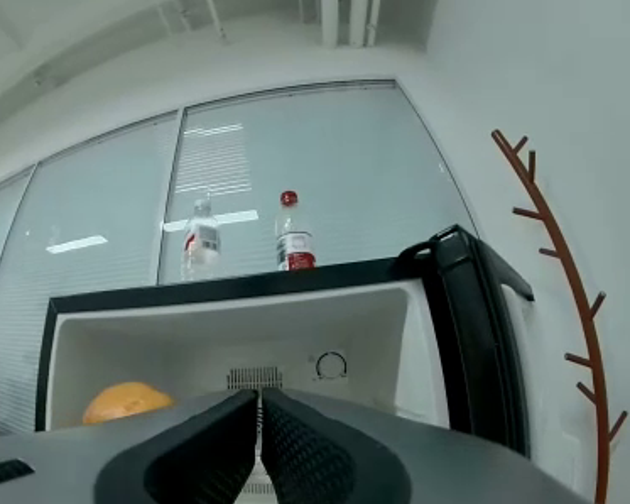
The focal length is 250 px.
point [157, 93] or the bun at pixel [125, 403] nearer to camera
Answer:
The bun at pixel [125, 403] is closest.
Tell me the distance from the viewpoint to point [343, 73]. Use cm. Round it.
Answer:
Estimated at 117 cm.
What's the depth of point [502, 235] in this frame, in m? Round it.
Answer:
I'd say 0.80 m.
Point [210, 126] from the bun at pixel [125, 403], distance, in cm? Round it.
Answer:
Close to 116 cm.
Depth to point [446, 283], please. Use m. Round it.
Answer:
Close to 0.18 m.
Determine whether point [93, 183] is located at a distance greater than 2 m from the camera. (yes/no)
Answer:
no
